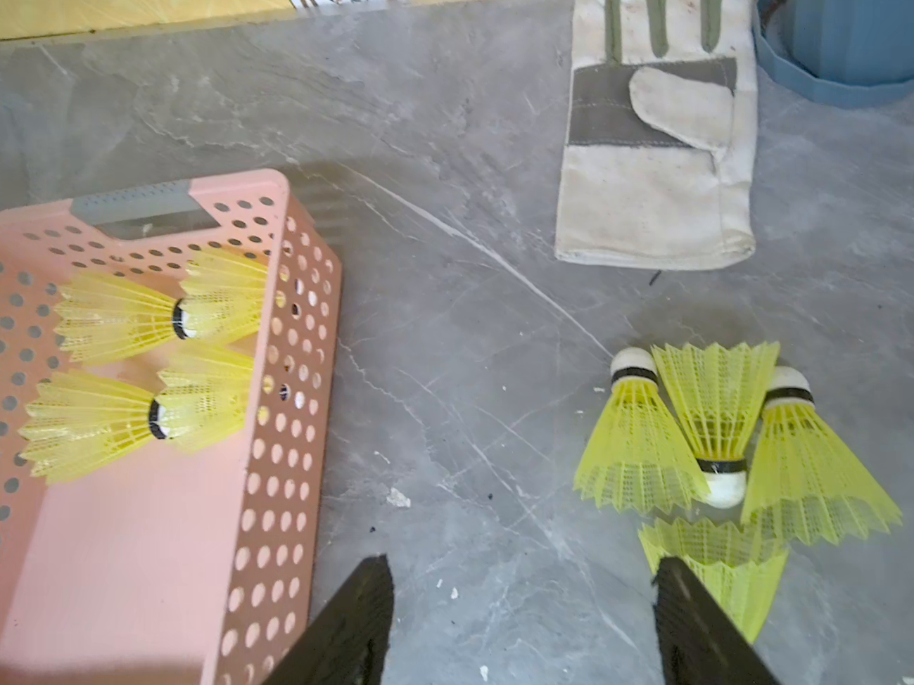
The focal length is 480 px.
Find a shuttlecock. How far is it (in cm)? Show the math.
Location: (715, 378)
Edges: (716, 344), (718, 506)
Span in pixels = √((718 - 716)² + (506 - 344)²) = 162 px
Physical span ≈ 7.6 cm
Distance = focal length × physical span / span in pixels = 480 × 7.6 / 162 = 22.5 cm
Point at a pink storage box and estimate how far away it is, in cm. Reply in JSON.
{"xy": [105, 601], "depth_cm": 28.3}
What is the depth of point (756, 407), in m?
0.239
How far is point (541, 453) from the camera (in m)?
0.279
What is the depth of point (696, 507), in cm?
24.9
